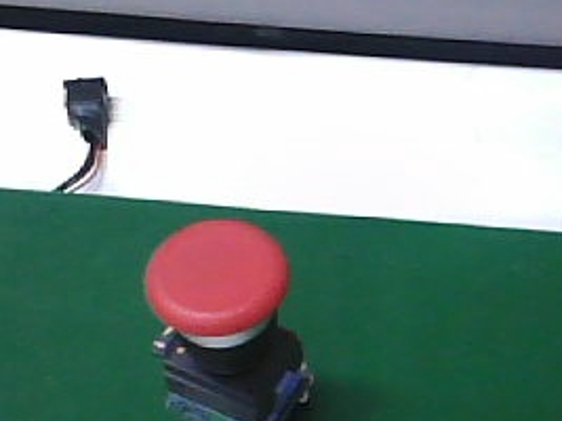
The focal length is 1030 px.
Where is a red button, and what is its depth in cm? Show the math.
Location: (217, 278)
Edge pixels: (146, 277), (287, 277)
Size in pixels = 287 - 146 = 141 px
Physical size ≈ 3.5 cm
Depth = focal length * physical size / size in pixels = 1030 * 3.5 / 141 = 25.6 cm
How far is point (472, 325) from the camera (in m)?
0.349
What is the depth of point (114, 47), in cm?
55.3
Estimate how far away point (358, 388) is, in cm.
33.5
